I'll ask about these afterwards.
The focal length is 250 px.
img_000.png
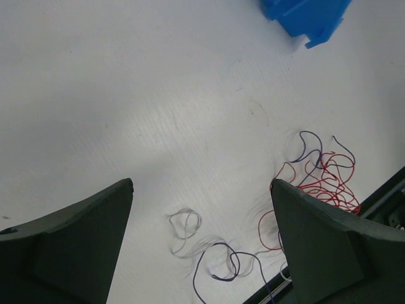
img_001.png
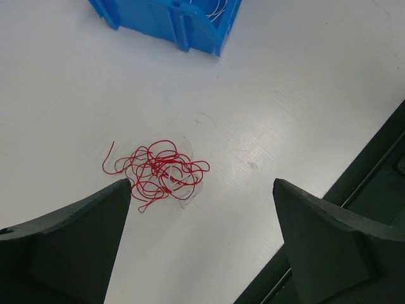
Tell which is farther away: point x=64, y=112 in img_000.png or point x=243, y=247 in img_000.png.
Point x=243, y=247 in img_000.png
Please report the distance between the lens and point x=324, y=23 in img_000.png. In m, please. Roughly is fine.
Approx. 0.29 m
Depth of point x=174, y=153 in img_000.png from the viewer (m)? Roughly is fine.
Approx. 0.30 m
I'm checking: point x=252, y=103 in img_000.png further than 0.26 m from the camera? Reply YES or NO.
YES
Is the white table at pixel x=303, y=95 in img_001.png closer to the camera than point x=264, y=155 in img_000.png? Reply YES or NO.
NO
